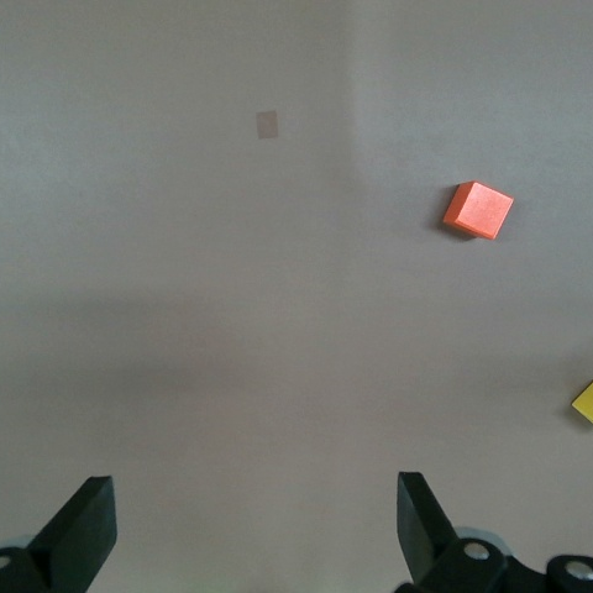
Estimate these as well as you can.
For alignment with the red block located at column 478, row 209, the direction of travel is right.
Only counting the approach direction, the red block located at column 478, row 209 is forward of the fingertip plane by 14.5 in.
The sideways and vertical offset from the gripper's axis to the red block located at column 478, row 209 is 8.5 in to the right and 5.2 in up.
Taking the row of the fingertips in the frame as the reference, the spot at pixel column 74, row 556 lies below it.
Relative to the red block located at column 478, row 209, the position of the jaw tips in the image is lower.
